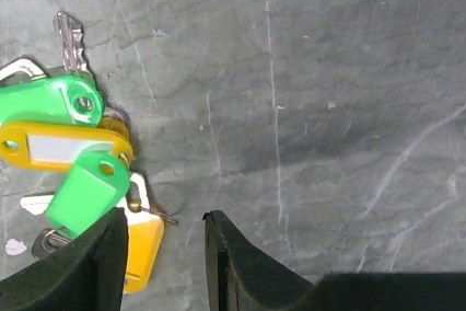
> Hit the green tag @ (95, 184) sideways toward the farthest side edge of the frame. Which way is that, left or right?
right
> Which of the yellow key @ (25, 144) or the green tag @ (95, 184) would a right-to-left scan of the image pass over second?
the yellow key
